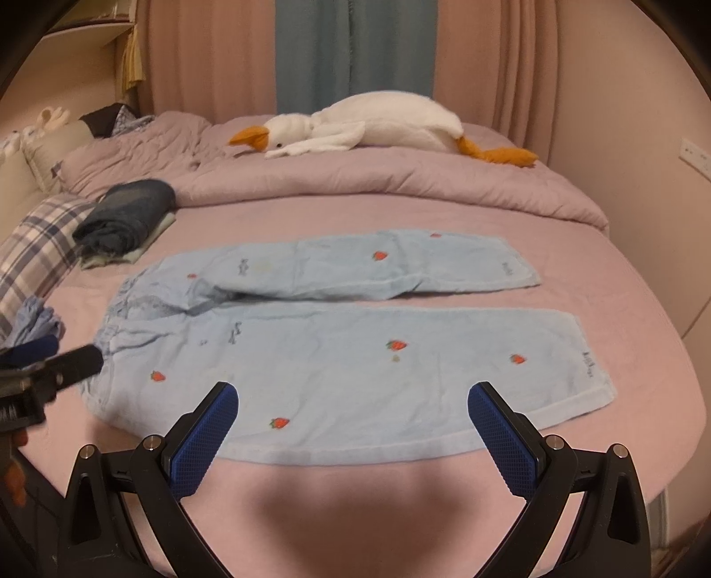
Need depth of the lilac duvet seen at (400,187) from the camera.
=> 50.2 cm.
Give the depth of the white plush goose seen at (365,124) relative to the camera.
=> 55.6 cm.
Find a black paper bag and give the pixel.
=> I don't see a black paper bag.
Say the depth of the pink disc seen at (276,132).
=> I can't find the pink disc in this picture.
